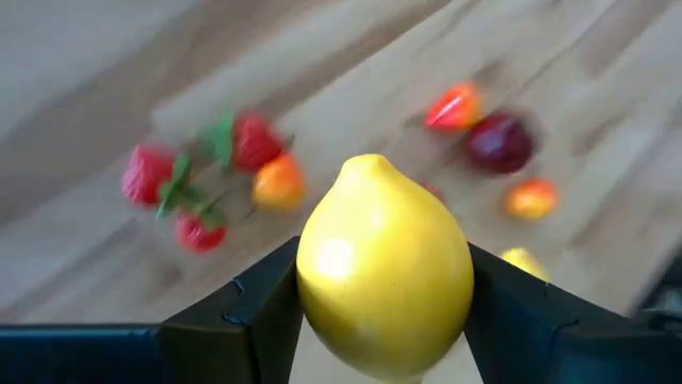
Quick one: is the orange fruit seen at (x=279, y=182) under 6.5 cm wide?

Yes

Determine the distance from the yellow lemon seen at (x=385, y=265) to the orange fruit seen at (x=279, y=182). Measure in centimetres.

13 cm

